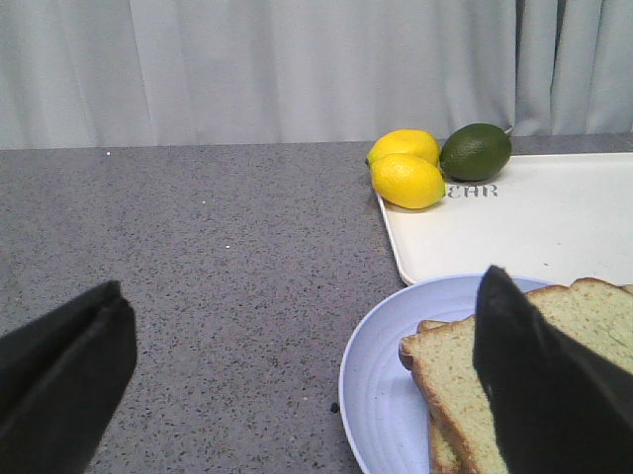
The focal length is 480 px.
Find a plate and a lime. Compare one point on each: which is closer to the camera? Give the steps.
Plate: at (380, 386), depth ≈ 31.4 cm
Lime: at (475, 151), depth ≈ 55.0 cm
Depths: 31.4 < 55.0
Closer: plate
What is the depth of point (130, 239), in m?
0.491
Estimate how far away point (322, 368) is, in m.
0.337
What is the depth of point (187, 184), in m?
0.599
